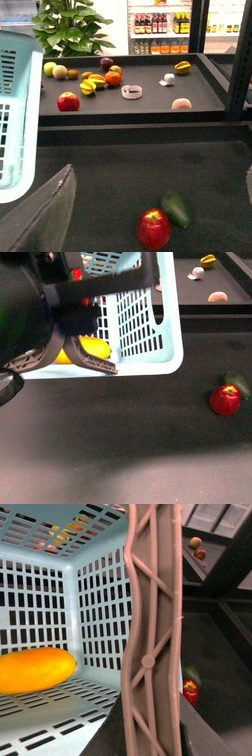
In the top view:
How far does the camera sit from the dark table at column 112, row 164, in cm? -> 76.0 centimetres.
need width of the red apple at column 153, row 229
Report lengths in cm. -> 7.5 centimetres.
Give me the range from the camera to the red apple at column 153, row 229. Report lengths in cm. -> 49.5 centimetres.
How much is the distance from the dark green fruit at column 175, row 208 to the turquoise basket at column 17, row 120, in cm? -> 41.7 centimetres.
